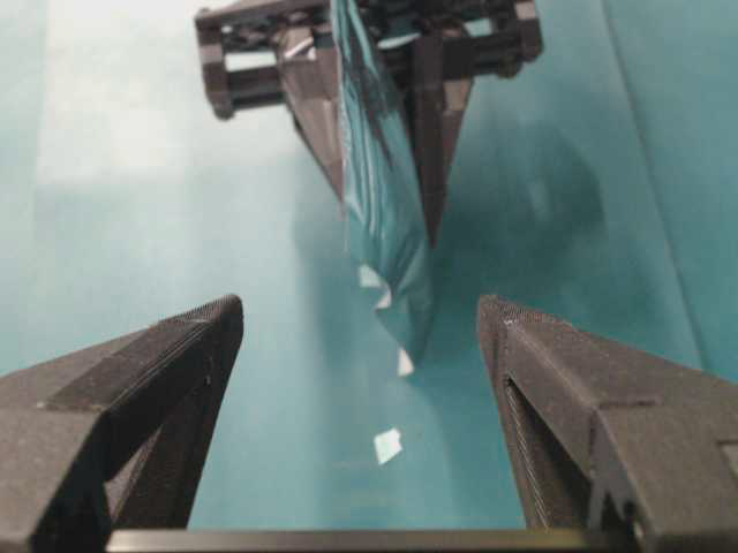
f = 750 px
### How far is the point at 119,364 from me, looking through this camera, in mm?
104 mm.

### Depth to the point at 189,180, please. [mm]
331 mm.

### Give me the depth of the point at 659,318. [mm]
297 mm.

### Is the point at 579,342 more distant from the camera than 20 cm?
No.

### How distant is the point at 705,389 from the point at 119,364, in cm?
7.7 cm.

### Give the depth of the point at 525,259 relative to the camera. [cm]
31.0 cm.

